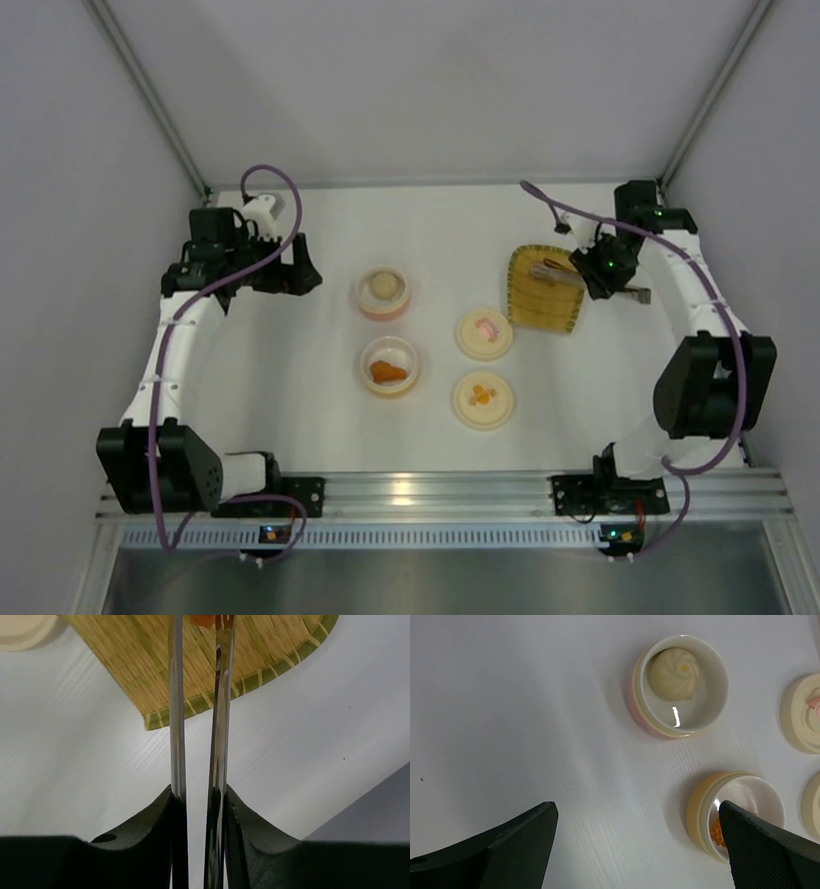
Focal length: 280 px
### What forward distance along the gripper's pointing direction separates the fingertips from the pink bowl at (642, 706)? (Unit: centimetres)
Still 17.3 cm.

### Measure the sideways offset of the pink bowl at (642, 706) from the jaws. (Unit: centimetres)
I'd say 0.6 cm to the right.

